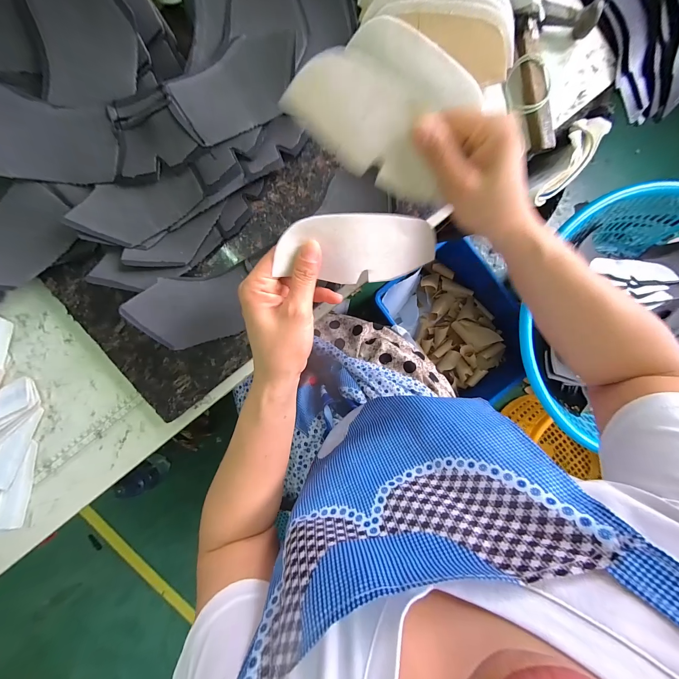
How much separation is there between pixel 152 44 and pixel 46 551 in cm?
183.7

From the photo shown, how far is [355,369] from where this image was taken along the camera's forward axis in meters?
0.447

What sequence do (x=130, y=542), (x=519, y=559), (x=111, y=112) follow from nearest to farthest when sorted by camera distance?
1. (x=519, y=559)
2. (x=111, y=112)
3. (x=130, y=542)

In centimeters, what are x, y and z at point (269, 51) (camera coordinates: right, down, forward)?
(-6.9, -28.7, 28.6)

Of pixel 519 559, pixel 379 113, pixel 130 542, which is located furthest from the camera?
pixel 130 542

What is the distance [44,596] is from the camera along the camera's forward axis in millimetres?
1203

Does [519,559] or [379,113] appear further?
[379,113]

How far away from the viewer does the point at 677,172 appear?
3.355 ft

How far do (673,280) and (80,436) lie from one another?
1.081 meters

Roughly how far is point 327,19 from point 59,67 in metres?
0.264

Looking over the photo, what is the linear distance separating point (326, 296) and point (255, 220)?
148 millimetres

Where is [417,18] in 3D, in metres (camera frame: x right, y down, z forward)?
(0.080, -0.328, 0.294)

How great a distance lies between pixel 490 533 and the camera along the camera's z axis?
18.7 centimetres

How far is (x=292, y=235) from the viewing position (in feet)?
0.751

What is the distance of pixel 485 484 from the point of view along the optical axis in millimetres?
210

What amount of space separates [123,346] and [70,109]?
0.797 ft

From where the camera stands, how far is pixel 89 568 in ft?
4.003

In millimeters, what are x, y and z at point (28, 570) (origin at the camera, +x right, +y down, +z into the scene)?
(-1303, 970, 1203)

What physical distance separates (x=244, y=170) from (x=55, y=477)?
43.7 centimetres

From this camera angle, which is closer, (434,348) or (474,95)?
(474,95)

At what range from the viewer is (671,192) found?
55.1cm

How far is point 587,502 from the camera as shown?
0.178 m

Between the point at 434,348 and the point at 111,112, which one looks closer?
the point at 111,112
